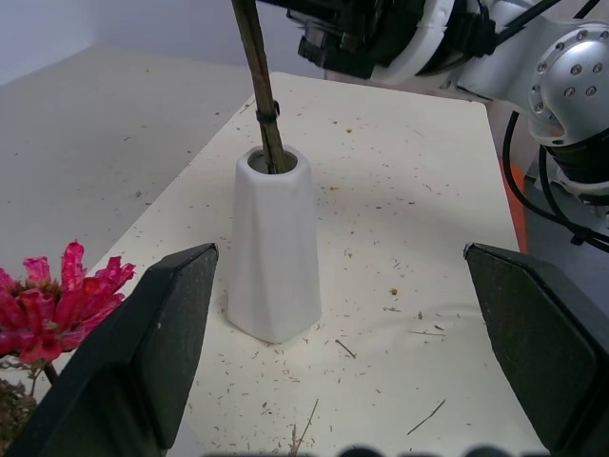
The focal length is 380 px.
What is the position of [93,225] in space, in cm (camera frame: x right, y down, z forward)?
(-21.2, -0.4, 37.5)

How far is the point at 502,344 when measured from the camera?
0.09 metres

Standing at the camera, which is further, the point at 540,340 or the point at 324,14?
the point at 324,14

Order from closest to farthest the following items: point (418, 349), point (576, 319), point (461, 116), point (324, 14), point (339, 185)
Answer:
point (576, 319) < point (324, 14) < point (418, 349) < point (339, 185) < point (461, 116)

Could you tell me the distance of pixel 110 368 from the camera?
0.188 ft

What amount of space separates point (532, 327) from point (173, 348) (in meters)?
0.07

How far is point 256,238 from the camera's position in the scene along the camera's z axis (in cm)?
22.6

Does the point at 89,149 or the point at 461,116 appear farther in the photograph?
the point at 461,116

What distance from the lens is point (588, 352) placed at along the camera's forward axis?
60mm

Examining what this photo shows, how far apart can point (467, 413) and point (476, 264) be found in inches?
8.12

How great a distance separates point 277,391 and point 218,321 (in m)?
0.07

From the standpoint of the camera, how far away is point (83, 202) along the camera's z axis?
1.314 feet

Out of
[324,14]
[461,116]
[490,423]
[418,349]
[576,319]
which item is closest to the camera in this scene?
[576,319]

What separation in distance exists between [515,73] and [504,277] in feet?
0.58

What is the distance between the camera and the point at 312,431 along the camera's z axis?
0.24 meters

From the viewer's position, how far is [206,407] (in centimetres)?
25.0

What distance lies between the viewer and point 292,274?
24.6 cm

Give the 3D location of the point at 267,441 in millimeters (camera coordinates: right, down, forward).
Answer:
(-23, 135, 236)

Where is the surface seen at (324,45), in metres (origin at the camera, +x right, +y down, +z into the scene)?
(0.008, -0.080, 0.162)

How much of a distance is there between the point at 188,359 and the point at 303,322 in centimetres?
20.7

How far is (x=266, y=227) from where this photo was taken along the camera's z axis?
0.22 metres

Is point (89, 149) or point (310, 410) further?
point (89, 149)

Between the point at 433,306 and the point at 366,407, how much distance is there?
0.11m
